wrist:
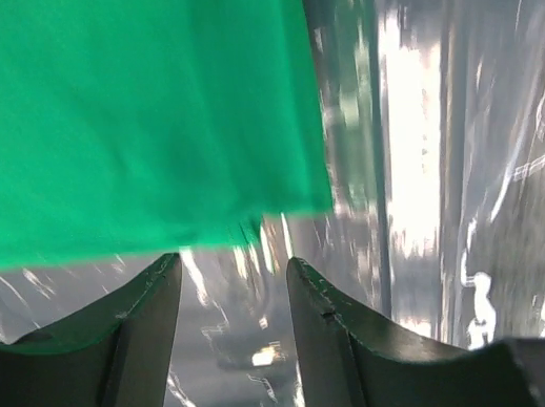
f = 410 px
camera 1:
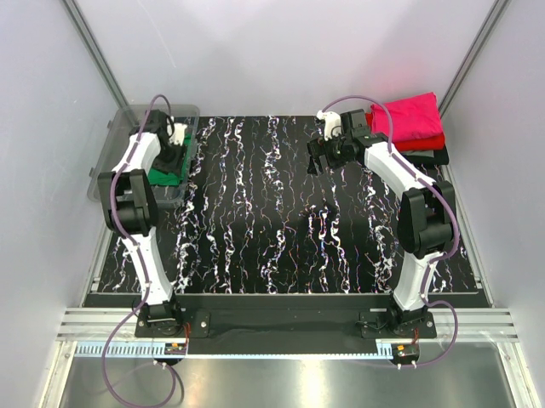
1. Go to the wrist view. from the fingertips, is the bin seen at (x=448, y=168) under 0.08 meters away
No
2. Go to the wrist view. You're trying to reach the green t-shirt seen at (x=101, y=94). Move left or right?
left
